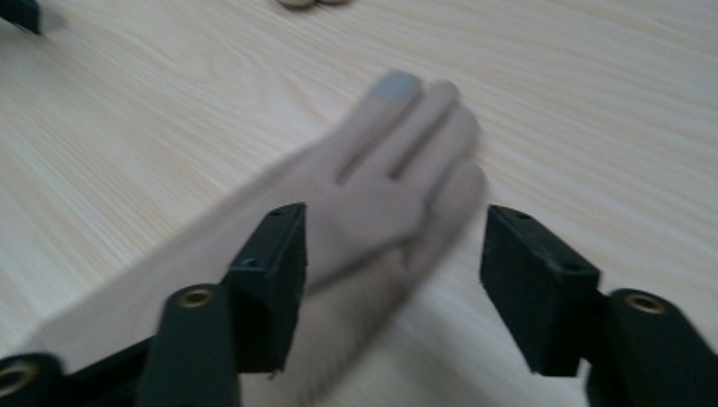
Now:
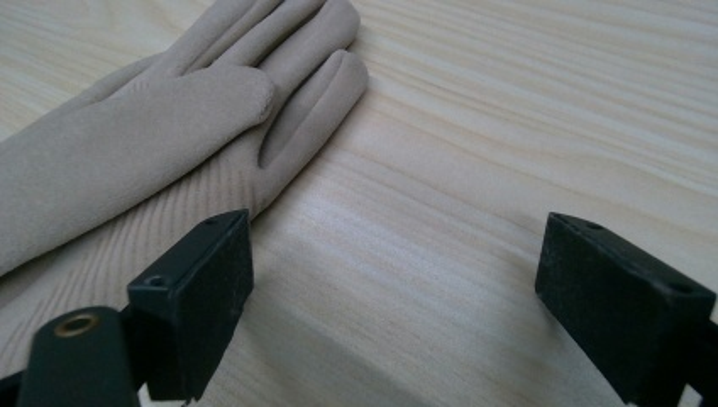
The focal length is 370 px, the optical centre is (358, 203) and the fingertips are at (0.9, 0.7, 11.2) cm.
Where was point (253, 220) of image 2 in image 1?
[396, 303]
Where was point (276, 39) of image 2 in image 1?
[413, 146]
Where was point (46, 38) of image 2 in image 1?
[217, 117]
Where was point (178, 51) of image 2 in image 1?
[333, 150]
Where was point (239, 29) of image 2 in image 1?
[381, 132]
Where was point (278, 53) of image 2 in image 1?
[415, 160]
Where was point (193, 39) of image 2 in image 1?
[346, 141]
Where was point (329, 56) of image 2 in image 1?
[456, 165]
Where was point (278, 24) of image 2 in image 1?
[415, 135]
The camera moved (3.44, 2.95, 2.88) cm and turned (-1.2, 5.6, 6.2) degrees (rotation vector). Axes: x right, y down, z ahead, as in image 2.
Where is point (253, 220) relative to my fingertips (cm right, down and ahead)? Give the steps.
Same point in image 1: (396, 303)
Lens distortion: small
Without the rotation = (396, 303) rotated by (1.2, -5.6, -6.2) degrees = (370, 291)
Shift in x = 370 - 253 = 117 px
Pixels from centre = 370 - 358 = 12 px
Depth = (focal length × move right - pixels from centre × move ahead) / shift = (370 × 3.44 - 12 × 2.88) / 117 = (1272.8 - 34.56) / 117 = 1238.24 / 117 = 10.6 cm
Right of the camera = (x - centre x) × depth / focal length = (253 - 358) × 10.6 / 370 = -3.0 cm
Down from the camera = (y - centre y) × depth / focal length = (220 - 203) × 10.6 / 370 = 0.5 cm
From the fingertips = (right, down, depth) - fingertips = (-3.0, 0.5, 10.6) - (0.9, 0.7, 11.2) = (-3.9, -0.2, -0.6) cm
Would closing now pinch that exact spot? maybe
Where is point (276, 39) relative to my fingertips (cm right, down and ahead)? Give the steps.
Same point in image 1: (413, 146)
Lens distortion: small
Without the rotation = (413, 146) rotated by (1.2, -5.6, -6.2) degrees = (370, 135)
Shift in y = 135 - 39 = 96 px
Pixels from centre = 135 - 203 = -68 px
Depth = (focal length × move down - pixels from centre × move ahead) / shift = (370 × 2.95 - (-68) × 2.88) / 96 = (1091.5 - (-195.84)) / 96 = 1287.34 / 96 = 13.4 cm
Right of the camera = (x - centre x) × depth / focal length = (276 - 358) × 13.4 / 370 = -3.0 cm
Down from the camera = (y - centre y) × depth / focal length = (39 - 203) × 13.4 / 370 = -5.9 cm
From the fingertips = (right, down, depth) - fingertips = (-3.0, -5.9, 13.4) - (0.9, 0.7, 11.2) = (-3.9, -6.6, 2.2) cm
Would closing now pinch that exact spot? no
